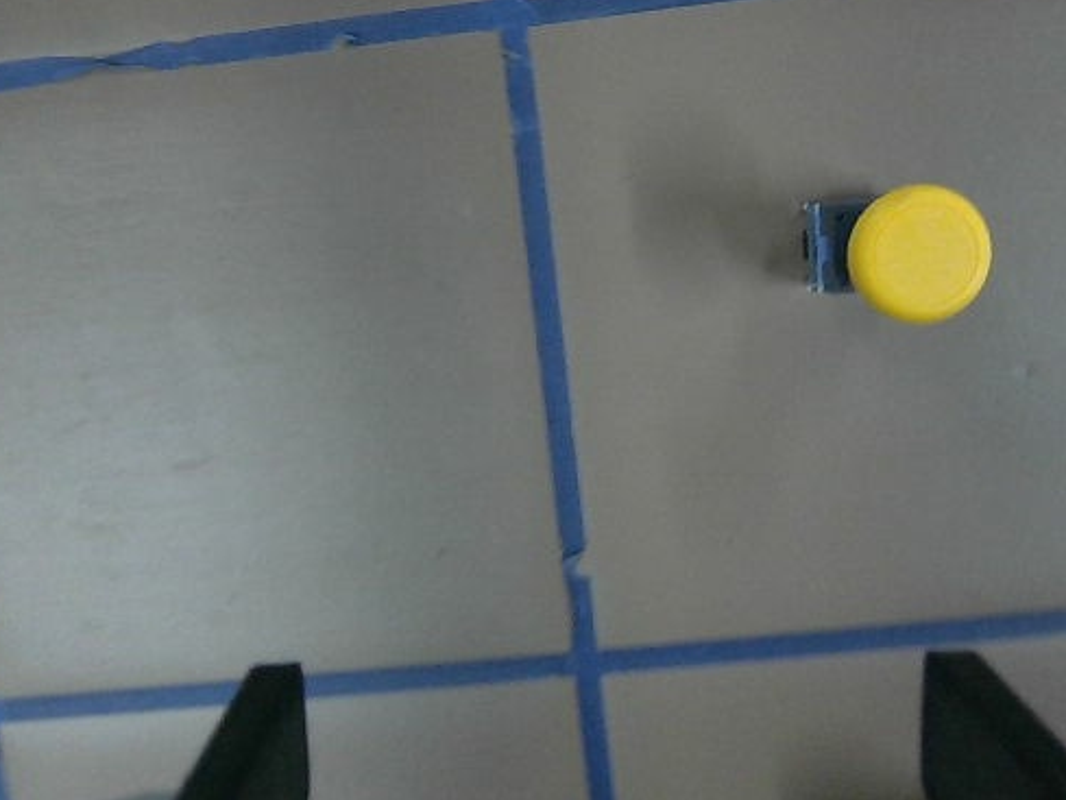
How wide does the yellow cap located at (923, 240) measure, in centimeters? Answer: Maybe 3.8 cm.
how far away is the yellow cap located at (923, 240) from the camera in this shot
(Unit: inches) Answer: Roughly 11.1 in.
